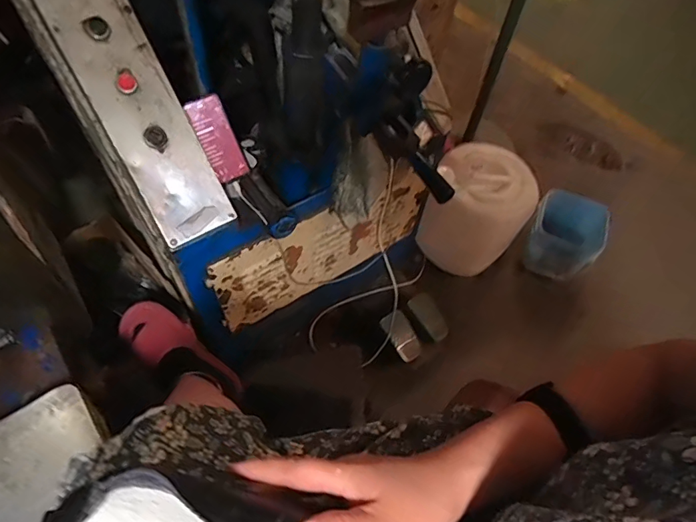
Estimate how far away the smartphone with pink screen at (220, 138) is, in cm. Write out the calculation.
Endpoints: (199, 99), (236, 179)
Real span ≈ 16.3 cm
Apparent span = √((236 - 199)² + (179 - 99)²) = 88 px
Focal length ≈ 470 px
Distance = focal length × real span / apparent span = 470 × 16.3 / 88 = 87.1 cm
